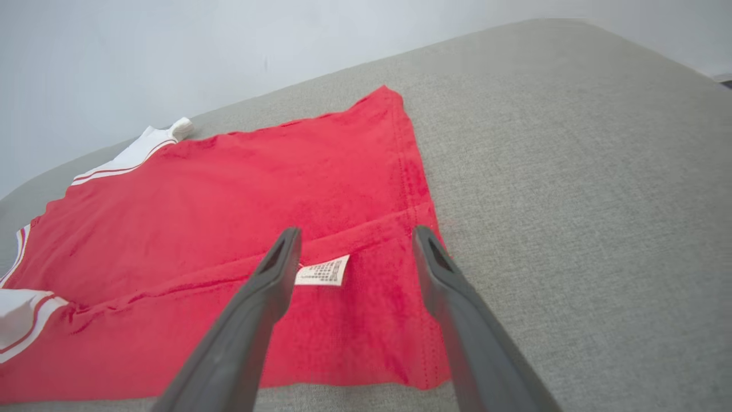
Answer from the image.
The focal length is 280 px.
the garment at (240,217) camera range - 22.1cm.
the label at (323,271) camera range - 14.9cm.
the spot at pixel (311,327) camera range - 15.8cm.
